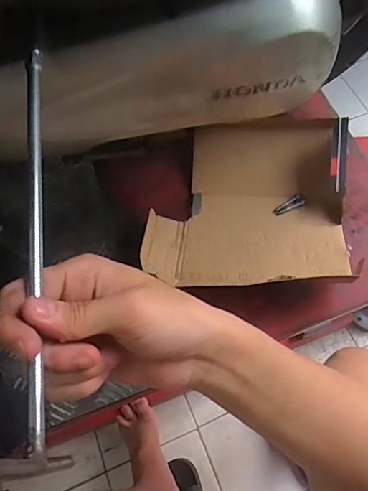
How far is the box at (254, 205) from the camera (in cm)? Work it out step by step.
Edge pixels: (139, 252), (349, 252)
True span ~ 28.0 cm
Apparent span = 349 - 139 = 210 px
Focal length ~ 450 px
Depth = focal length * true span / apparent span = 450 * 28.0 / 210 = 60.0 cm
